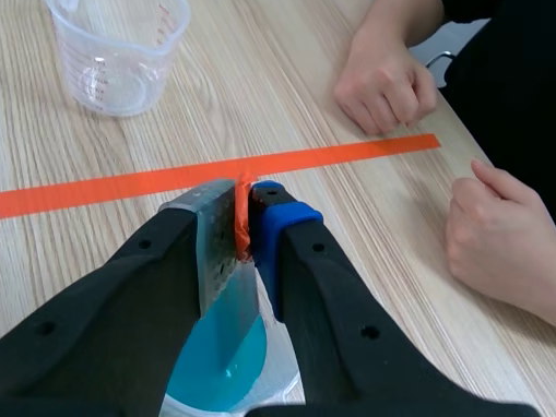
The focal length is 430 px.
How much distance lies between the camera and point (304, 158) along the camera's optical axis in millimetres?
392

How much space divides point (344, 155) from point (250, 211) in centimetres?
30.1

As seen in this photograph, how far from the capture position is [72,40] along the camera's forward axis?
0.881 feet

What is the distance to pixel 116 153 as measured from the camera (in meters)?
0.324

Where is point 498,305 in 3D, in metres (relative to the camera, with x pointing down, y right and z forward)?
(0.088, 0.200, 0.386)

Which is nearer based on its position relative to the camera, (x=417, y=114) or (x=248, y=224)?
(x=248, y=224)

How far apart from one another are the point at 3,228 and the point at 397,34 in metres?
0.410

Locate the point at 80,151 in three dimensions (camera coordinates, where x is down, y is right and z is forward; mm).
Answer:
(-42, -146, 314)

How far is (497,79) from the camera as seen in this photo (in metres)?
0.503

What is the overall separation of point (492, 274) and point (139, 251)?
13.52 inches

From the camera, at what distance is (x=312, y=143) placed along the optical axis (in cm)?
40.6

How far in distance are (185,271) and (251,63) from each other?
373mm

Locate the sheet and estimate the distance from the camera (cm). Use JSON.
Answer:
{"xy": [243, 221], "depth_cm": 12.4}

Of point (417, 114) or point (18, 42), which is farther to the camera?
point (417, 114)

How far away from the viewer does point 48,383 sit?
0.057m

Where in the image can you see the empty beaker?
(117,34)

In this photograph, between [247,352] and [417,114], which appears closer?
[247,352]

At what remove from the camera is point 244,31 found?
17.94 inches

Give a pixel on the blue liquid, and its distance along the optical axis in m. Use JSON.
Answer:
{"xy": [221, 362], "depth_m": 0.249}

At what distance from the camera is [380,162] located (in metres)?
0.426
